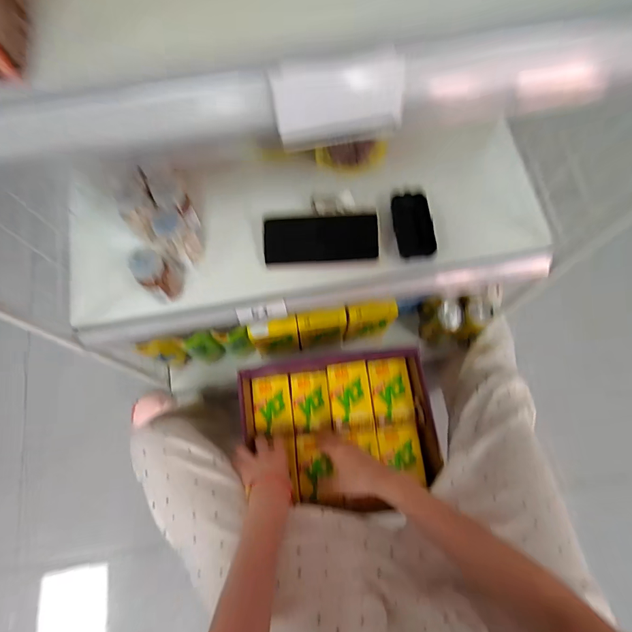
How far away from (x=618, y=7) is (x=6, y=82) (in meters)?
0.572

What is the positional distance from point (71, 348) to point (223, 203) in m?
0.293

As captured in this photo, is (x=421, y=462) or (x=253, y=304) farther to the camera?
(x=421, y=462)

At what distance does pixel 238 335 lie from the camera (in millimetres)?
742

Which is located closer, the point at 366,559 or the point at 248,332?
the point at 366,559

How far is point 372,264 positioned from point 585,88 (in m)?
0.332

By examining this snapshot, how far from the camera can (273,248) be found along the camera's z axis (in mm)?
571

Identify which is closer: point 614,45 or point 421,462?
point 614,45

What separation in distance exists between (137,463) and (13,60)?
0.450 m

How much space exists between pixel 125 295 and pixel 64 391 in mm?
668

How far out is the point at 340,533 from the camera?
0.468 meters

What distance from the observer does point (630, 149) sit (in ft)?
1.489

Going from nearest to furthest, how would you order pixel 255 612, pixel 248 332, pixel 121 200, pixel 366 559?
pixel 255 612 → pixel 366 559 → pixel 121 200 → pixel 248 332

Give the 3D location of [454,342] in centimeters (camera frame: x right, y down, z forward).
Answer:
(33.9, 6.7, 96.3)

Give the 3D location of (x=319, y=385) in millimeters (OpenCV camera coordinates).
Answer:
(6, 124, 685)

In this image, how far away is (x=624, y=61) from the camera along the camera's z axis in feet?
1.459

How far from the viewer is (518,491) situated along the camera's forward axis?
50.7 centimetres

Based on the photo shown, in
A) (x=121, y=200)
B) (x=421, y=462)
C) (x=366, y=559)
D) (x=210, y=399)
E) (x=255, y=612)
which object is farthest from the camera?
(x=210, y=399)

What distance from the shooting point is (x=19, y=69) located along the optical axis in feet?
0.697

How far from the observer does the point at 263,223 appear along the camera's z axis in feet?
1.851

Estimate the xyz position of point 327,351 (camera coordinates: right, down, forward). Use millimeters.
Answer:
(24, 80, 877)

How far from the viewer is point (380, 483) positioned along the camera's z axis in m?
0.461

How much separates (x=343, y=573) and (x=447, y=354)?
2.185 ft
